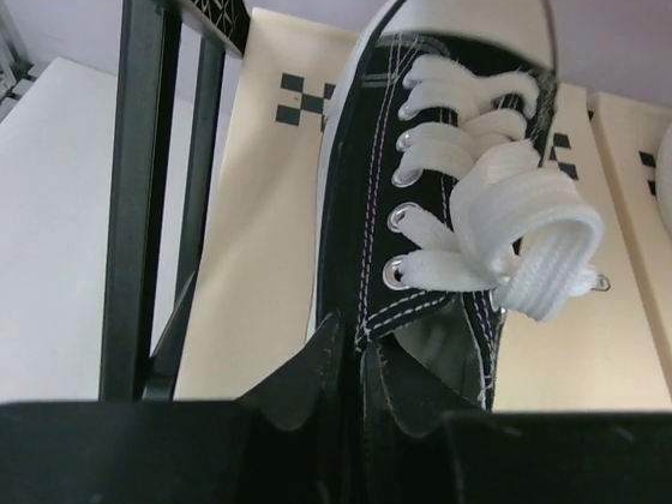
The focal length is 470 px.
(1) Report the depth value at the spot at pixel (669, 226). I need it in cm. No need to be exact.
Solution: 27 centimetres from the camera.
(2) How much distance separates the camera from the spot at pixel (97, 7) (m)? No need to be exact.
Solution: 0.46 metres from the camera.
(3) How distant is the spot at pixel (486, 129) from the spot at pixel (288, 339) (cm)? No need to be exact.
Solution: Roughly 11 centimetres in a straight line.
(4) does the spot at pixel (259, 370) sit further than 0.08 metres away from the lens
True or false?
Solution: true
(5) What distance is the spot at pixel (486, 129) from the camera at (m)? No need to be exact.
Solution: That's 0.14 metres.
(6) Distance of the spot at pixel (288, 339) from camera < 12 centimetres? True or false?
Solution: false
